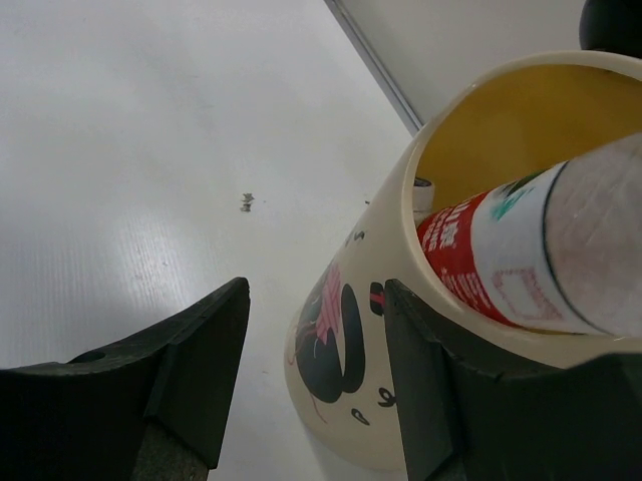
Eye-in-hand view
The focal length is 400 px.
I'm checking: the bottle at pixel (522, 252) further than 6 cm from the camera? Yes or no?
yes
Give the 3D distance separating the bottle at pixel (522, 252) and the bin wall at pixel (351, 332). Give it in centimetres.
13.0 cm
What's the extra depth of the bin wall at pixel (351, 332) beyond the spot at pixel (152, 458) (centimetres)?
16.3 cm
Which of these two is further from the camera: the spot at pixel (573, 255), the spot at pixel (264, 397)?
the spot at pixel (264, 397)
How much distance separates the camera from the spot at pixel (46, 203) (centimetres)?
40.9 cm
Check if the spot at pixel (77, 141) is closer to camera than the spot at pixel (264, 58). Yes or no?
yes
Work out how far the spot at pixel (264, 58) is from the spot at pixel (573, 255). Give it in centimetres.
64.8 cm
Give me the range from the camera to the spot at pixel (327, 123). Give it in centimetres.
61.3 cm
